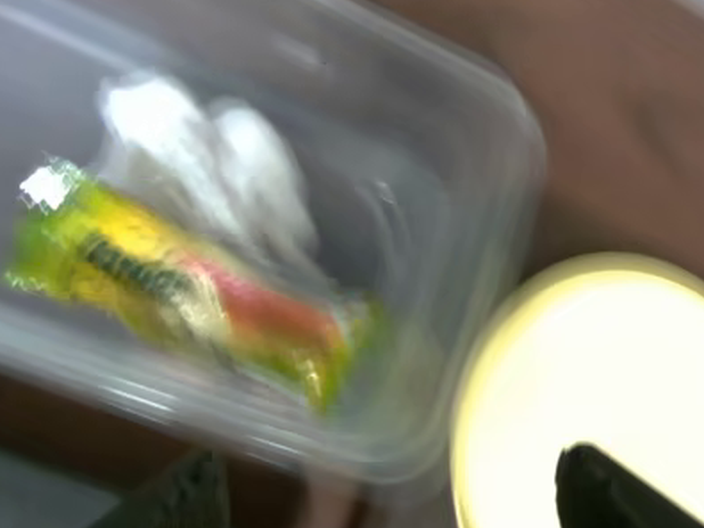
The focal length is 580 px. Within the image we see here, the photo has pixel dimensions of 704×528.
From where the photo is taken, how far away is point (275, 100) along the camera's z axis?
27.6 cm

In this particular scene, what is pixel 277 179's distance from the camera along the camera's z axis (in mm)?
235

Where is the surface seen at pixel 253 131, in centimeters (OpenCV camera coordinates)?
(-3.8, -5.2, 23.2)

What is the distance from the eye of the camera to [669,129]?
0.321 m

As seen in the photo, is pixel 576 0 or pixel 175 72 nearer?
pixel 175 72

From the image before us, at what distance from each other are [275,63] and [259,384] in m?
0.150

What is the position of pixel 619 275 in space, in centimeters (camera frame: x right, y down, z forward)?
(13.2, 0.6, 27.7)

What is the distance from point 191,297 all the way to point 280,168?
0.203 ft

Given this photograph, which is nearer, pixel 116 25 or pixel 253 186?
pixel 253 186

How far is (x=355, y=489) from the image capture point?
0.822 ft

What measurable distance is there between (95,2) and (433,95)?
163mm

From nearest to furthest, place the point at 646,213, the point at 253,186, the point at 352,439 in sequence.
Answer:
the point at 253,186, the point at 352,439, the point at 646,213

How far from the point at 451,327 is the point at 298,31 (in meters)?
0.162

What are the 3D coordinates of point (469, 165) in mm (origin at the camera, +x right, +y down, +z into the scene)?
(60, -50, 290)

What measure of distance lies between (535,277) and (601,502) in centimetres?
22.6

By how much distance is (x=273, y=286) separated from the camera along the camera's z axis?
0.757 feet

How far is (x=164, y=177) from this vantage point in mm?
227

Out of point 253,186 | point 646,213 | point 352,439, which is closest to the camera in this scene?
point 253,186

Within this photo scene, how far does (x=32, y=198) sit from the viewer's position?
0.806 feet

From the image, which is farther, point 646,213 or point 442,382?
point 646,213

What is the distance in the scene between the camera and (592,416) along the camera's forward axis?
27.3cm

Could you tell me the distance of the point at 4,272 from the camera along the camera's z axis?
23.8 cm

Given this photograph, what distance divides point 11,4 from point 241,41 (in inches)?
3.83
